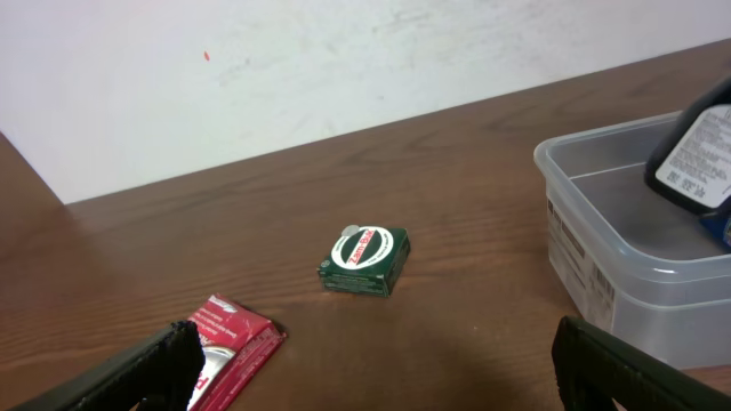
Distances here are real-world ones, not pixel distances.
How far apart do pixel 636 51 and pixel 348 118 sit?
453 millimetres

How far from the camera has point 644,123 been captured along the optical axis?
0.253 m

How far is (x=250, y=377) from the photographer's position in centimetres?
27.5

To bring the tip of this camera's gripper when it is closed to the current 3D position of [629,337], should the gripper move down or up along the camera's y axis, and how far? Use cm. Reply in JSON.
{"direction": "down", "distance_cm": 3.9}

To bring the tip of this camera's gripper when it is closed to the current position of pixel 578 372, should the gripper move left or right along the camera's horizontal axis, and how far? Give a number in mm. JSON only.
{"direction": "right", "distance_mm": 49}

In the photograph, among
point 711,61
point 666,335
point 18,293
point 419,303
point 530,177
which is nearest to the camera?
point 666,335

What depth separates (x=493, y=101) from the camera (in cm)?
57.8

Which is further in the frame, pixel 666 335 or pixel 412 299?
pixel 412 299

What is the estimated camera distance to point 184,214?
0.523 meters

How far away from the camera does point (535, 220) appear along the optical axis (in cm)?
34.3

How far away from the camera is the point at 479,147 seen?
47.5 cm

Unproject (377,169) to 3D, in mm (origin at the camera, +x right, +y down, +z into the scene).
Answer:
(13, -48, 490)

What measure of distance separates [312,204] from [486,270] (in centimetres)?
23.0

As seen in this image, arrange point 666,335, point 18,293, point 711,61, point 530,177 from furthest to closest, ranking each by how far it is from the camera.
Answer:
point 711,61
point 18,293
point 530,177
point 666,335

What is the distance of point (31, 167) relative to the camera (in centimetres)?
62.0

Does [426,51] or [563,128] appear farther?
[426,51]

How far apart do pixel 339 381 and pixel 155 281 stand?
0.864ft

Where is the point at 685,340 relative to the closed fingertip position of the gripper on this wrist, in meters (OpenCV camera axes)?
(0.170, 0.038, 0.099)

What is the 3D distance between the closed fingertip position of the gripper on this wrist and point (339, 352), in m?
0.200

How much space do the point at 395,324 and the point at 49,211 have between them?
67.8cm

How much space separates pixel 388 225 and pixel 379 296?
0.096 m

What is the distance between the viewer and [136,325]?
355 millimetres

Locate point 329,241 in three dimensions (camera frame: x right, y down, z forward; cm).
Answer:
(-4.0, 3.7, 39.2)

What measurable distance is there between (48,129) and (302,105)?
41.0 centimetres

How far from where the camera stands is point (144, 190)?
628 mm

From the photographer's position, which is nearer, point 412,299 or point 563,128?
point 412,299

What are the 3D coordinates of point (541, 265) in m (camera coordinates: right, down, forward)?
(0.142, 0.048, 0.300)
